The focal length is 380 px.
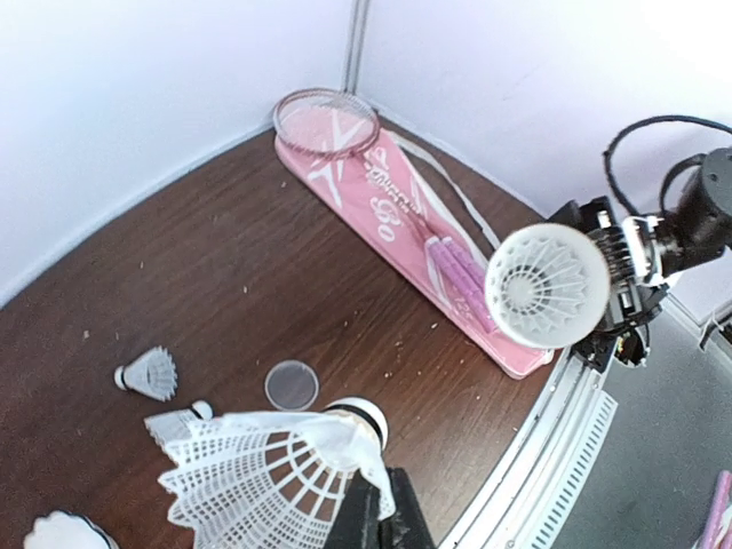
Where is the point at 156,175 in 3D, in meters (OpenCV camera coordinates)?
(-0.414, -0.208, 0.625)

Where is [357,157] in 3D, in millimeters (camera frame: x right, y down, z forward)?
(-36, -245, 706)

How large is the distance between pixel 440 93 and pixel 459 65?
0.082m

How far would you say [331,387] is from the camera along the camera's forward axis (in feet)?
1.541

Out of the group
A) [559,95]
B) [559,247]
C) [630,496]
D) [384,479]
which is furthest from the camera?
[559,95]

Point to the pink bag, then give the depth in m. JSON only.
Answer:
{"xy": [389, 212], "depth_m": 0.642}

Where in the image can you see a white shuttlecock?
[257,468]

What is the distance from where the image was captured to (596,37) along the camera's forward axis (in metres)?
0.490

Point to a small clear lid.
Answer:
[292,386]

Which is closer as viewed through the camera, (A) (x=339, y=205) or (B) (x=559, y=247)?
(B) (x=559, y=247)

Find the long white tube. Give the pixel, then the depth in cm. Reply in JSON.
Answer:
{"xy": [547, 286], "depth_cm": 19.5}

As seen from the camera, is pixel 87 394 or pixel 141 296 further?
pixel 141 296

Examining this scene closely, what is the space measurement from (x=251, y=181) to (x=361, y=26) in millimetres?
476

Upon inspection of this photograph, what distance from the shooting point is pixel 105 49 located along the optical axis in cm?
39.7

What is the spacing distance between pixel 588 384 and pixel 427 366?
26.3 cm

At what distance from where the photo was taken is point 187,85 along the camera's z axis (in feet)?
1.833

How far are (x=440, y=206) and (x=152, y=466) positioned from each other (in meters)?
0.595

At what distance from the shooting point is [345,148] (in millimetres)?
715

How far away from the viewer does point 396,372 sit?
0.494 meters

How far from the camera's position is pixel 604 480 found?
434 mm

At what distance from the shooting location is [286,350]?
1.600 feet
